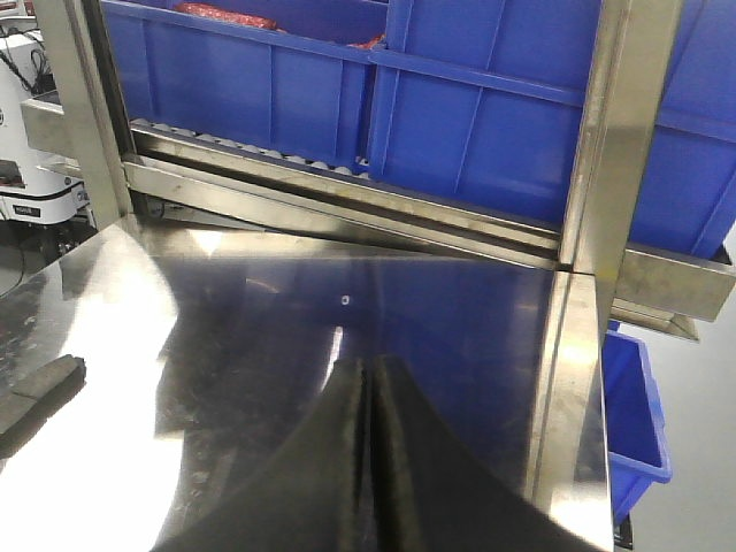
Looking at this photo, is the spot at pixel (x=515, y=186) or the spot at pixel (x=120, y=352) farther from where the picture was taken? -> spot at pixel (x=515, y=186)
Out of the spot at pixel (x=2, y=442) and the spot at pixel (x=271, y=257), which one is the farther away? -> spot at pixel (x=271, y=257)
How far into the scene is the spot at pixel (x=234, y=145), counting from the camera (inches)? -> 33.4
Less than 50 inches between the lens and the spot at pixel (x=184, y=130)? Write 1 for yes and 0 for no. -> 1
